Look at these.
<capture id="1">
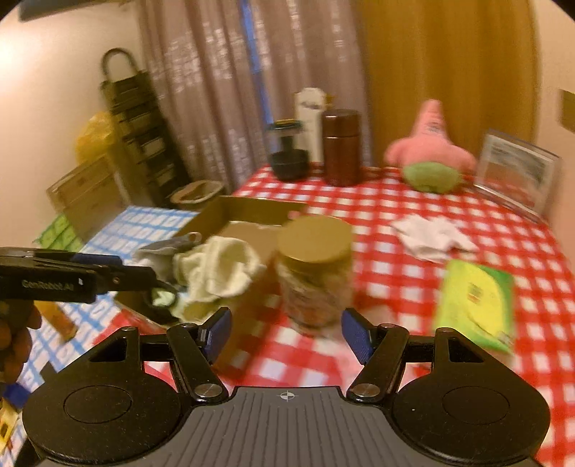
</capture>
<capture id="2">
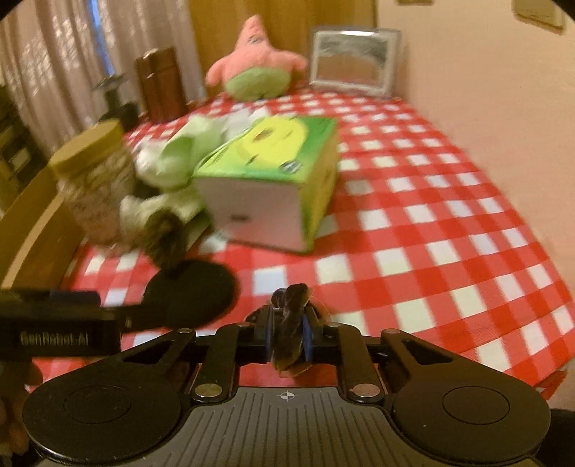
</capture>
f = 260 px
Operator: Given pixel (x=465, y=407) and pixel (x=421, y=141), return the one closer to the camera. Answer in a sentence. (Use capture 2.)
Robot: Of pixel (x=421, y=141) and pixel (x=465, y=407), the one nearer the lens is pixel (x=465, y=407).
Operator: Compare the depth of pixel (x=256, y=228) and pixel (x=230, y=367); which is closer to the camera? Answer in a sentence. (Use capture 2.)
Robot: Out of pixel (x=256, y=228) and pixel (x=230, y=367), closest to the camera is pixel (x=230, y=367).
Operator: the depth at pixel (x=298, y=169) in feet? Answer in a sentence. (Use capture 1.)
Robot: The photo places pixel (x=298, y=169) at a depth of 2.3 ft.
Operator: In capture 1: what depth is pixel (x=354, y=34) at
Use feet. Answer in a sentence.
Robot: In camera coordinates, pixel (x=354, y=34) has a depth of 3.5 ft.
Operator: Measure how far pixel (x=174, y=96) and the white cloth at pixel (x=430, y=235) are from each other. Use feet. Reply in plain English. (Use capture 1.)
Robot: Straight-line distance, pixel (x=174, y=96) to the white cloth at pixel (x=430, y=235): 6.8 ft.
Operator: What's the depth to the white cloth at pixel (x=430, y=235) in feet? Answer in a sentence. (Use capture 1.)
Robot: Along the camera's viewing axis, the white cloth at pixel (x=430, y=235) is 1.5 ft out.
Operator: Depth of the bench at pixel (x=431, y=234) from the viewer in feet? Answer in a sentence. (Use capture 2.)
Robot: The distance between the camera and the bench at pixel (x=431, y=234) comes out to 0.8 ft.
